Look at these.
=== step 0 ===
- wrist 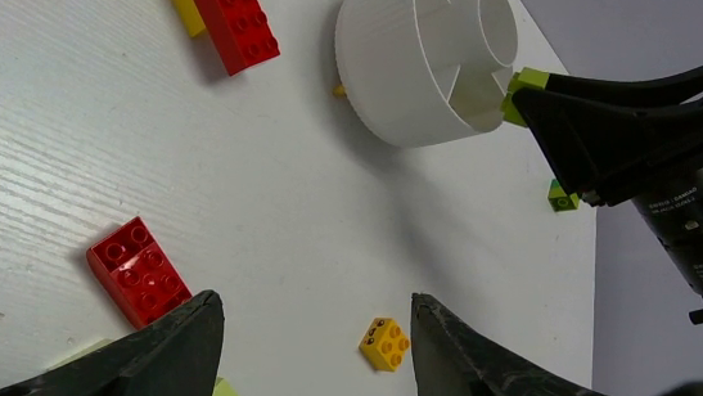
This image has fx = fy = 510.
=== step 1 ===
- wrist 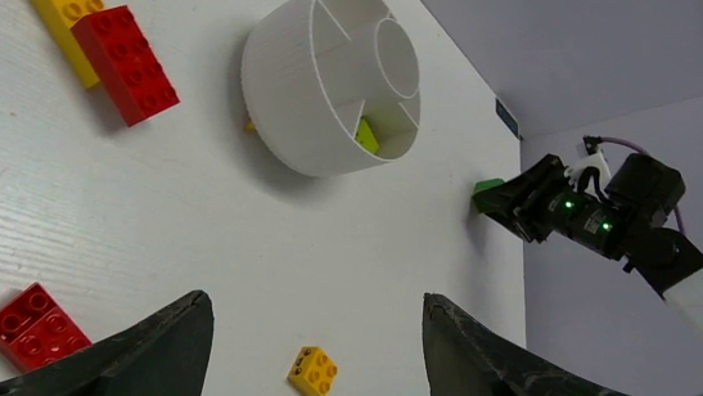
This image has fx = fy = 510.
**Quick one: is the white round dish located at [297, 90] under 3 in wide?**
no

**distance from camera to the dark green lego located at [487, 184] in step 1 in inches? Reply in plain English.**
It's roughly 29.6 in from the lens.

